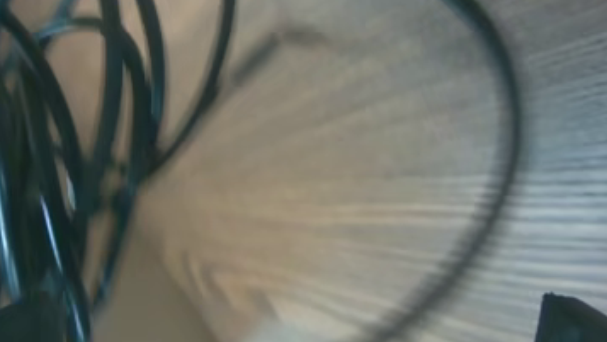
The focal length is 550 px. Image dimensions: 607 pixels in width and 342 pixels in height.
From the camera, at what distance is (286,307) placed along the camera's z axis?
0.513 meters

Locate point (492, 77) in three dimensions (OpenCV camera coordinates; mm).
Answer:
(66, -33, 191)

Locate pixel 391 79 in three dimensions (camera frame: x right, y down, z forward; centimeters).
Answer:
(3.7, -3.9, 22.9)

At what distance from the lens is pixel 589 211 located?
196 millimetres

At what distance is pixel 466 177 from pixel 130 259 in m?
0.658

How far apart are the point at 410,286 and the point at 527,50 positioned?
0.181m

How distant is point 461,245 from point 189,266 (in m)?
0.496

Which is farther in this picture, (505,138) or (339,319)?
(339,319)

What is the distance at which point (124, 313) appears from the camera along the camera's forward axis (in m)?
0.793

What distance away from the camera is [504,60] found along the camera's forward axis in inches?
7.21

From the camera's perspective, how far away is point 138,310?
801mm

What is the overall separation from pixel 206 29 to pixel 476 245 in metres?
0.190

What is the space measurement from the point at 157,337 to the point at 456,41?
0.731 m

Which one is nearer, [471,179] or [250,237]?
[471,179]

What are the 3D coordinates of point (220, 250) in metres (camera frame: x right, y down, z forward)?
(-0.083, 0.079, 0.565)

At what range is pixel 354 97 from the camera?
0.255 metres

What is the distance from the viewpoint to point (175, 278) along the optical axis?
2.654 feet

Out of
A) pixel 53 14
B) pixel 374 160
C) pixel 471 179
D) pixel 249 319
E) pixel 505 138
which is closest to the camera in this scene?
pixel 505 138

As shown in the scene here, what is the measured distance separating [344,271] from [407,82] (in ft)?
0.603

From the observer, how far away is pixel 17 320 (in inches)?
3.26

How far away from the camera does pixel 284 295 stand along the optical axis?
49.7cm

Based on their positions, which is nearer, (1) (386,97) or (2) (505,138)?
(2) (505,138)

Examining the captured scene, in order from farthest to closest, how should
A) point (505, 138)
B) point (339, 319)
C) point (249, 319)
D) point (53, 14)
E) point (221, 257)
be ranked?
point (249, 319) → point (221, 257) → point (53, 14) → point (339, 319) → point (505, 138)
